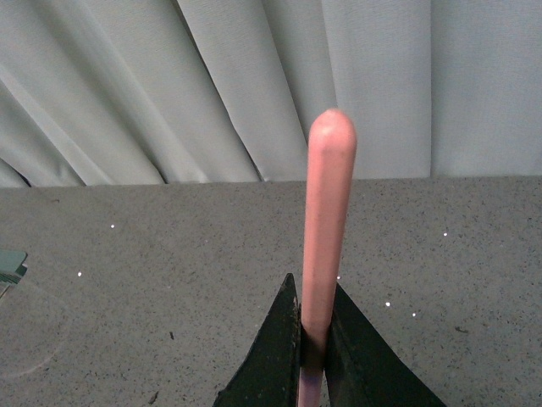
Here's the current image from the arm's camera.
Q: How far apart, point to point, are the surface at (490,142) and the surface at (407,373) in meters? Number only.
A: 0.379
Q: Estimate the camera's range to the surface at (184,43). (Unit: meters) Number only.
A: 0.355
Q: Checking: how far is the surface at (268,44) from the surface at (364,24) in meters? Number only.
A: 0.098
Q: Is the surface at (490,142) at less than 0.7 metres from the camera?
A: yep
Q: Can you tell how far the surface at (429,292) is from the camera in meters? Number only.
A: 0.322
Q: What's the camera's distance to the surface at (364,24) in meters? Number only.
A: 0.279
